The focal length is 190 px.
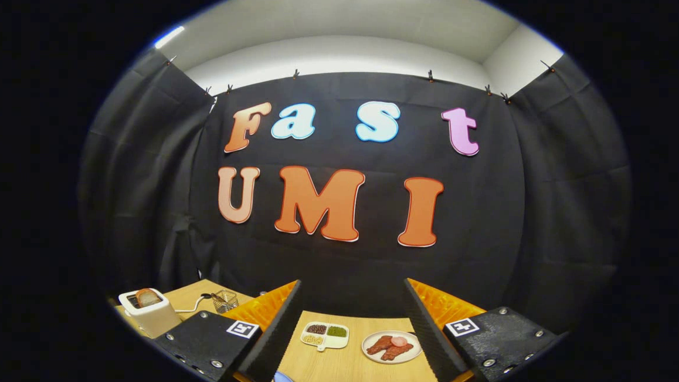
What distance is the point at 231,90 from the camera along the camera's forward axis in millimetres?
1137

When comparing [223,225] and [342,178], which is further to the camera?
[223,225]

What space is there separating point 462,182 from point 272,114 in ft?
3.518

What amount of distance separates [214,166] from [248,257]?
0.674 metres

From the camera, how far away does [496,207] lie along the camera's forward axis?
66.7 cm

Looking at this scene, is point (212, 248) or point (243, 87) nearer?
point (212, 248)

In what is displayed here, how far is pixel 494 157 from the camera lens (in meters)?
0.705

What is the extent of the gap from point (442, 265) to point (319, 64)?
159.5cm

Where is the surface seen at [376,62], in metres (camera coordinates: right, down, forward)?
(0.226, -1.032, 1.031)

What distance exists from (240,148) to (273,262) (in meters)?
0.739

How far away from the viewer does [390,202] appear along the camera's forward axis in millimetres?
767

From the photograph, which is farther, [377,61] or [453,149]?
[377,61]

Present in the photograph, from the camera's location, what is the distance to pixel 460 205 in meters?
0.710

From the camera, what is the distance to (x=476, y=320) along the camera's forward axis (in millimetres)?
51

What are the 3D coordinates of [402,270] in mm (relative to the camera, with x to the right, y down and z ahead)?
(260, 378, 710)

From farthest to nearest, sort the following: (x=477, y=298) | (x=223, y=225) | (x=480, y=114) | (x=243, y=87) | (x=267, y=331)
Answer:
(x=243, y=87) > (x=223, y=225) > (x=480, y=114) > (x=477, y=298) > (x=267, y=331)

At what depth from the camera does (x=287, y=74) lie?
112.2cm

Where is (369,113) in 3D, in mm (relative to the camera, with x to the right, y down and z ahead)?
(140, -438, 867)

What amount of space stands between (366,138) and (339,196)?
0.330 m

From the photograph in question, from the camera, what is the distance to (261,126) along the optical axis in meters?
0.989

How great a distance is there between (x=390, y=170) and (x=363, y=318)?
0.746 metres

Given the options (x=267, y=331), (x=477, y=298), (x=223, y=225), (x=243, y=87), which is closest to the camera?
(x=267, y=331)

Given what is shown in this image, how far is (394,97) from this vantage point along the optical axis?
86.4 centimetres
